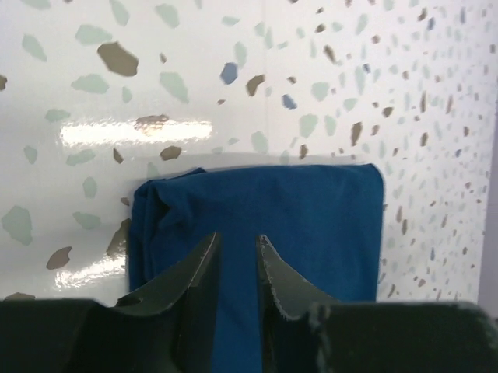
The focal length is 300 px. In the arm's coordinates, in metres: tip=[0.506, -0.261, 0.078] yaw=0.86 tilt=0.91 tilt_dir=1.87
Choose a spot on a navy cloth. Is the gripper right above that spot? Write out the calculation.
Navy cloth: at (319, 213)
Where the gripper would land: (189, 218)
Offset right in the image: about 0.114 m
Offset up in the image: about -0.007 m
Image right, in the arm's axes = (cos(yaw), sin(yaw)) = (cos(0.86), sin(0.86)) = (0.652, 0.758)
Image up, in the arm's axes = (-sin(yaw), cos(yaw)) = (-0.758, 0.652)
Move = offset right * image right + offset up * image up = 0.114 * (0.652, 0.758) + (-0.007) * (-0.758, 0.652) = (0.080, 0.082) m
New position = tip + move = (0.506, -0.261) + (0.080, 0.082) = (0.586, -0.179) m
Length of the move = sqrt(0.080^2 + 0.082^2) = 0.115 m
Lined up (within 0.02 m)? 0.115 >= 0.02, so no
